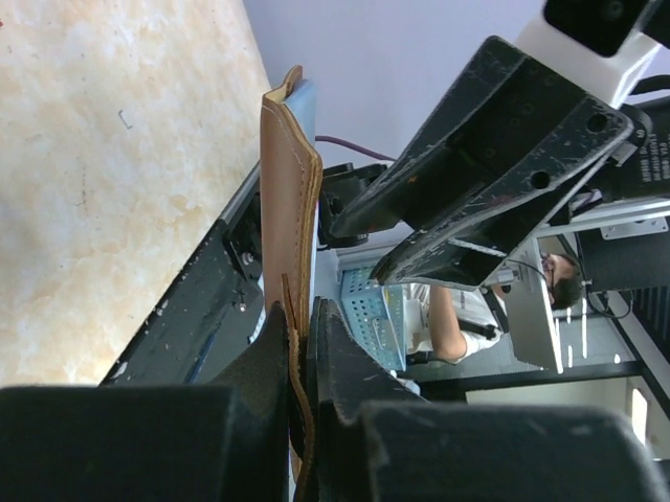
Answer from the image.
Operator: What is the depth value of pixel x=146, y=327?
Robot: Roughly 12.3 inches from the viewpoint.
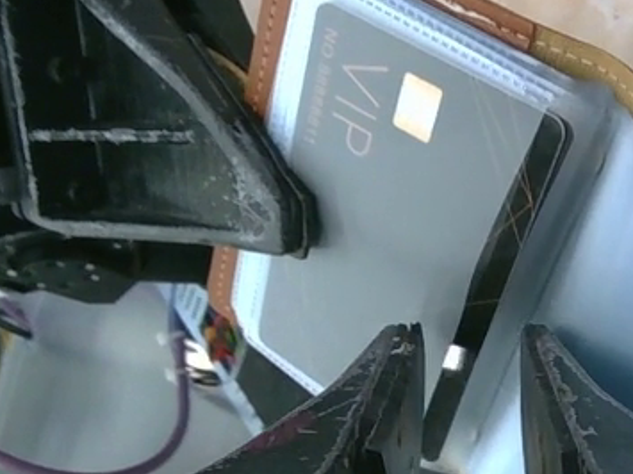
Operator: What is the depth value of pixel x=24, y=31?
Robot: Roughly 7.9 inches from the viewpoint.
